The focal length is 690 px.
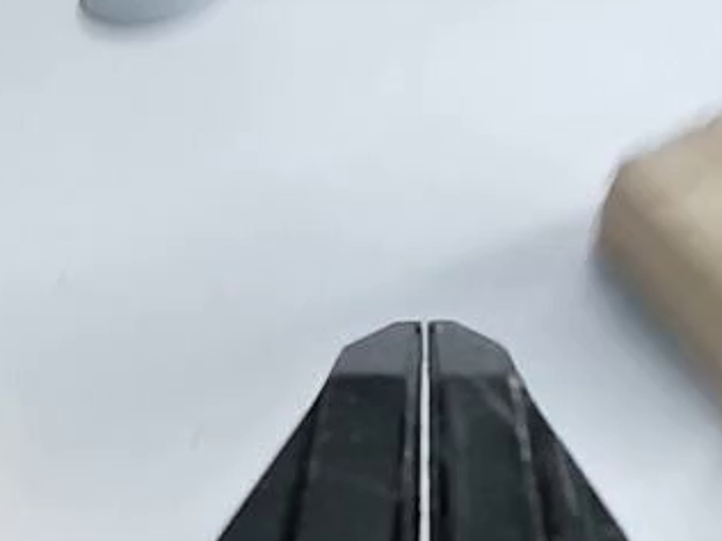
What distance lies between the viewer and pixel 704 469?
0.420ft

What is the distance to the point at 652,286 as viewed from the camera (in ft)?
0.47

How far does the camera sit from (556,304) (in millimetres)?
155

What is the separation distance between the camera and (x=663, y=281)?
137mm

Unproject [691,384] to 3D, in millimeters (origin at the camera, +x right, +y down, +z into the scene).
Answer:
(67, 23, 137)

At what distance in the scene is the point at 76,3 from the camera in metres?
0.26

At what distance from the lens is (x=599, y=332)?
14.9 cm

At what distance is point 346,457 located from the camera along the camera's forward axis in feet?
0.22

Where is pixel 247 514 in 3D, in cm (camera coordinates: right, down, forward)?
(-1.0, 2.3, 6.5)

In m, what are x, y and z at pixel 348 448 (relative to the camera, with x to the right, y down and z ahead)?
(-0.001, 0.018, 0.068)

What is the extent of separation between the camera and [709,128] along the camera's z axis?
0.14 metres

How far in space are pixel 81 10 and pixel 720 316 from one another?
24.0 cm

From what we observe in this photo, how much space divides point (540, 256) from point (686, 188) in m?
0.04

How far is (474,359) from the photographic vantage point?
0.08m
